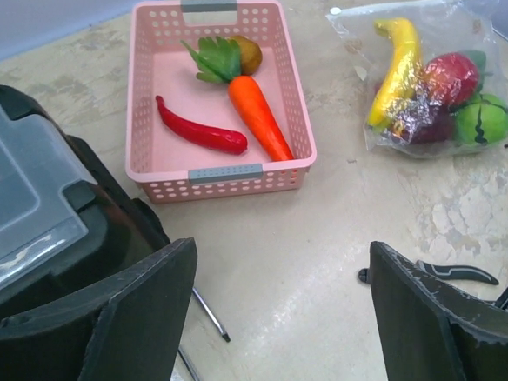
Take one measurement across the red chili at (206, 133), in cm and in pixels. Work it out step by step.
Physical size ~ 13.1 cm
Edge pixels: (159, 112), (244, 150)
Size in the image = sqrt((244 - 159)**2 + (150 - 112)**2) = 93 px
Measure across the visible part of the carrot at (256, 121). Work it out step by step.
Physical size ~ 3.9 cm
Edge pixels: (247, 126), (272, 114)
Size in the image = sqrt((272 - 247)**2 + (126 - 114)**2) = 28 px
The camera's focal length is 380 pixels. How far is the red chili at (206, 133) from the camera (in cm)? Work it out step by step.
Distance = focal length * physical size / size in the image = 380 * 13.1 / 93 = 53.5 cm
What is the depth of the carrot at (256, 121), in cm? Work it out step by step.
Distance = focal length * physical size / size in the image = 380 * 3.9 / 28 = 52.9 cm
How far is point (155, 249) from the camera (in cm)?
31.8
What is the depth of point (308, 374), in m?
0.397
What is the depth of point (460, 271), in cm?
46.3
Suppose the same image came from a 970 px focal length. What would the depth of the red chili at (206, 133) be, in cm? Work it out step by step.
Distance = focal length * physical size / size in the image = 970 * 13.1 / 93 = 136.6 cm
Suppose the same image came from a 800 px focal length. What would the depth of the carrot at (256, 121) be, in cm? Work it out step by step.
Distance = focal length * physical size / size in the image = 800 * 3.9 / 28 = 111.4 cm
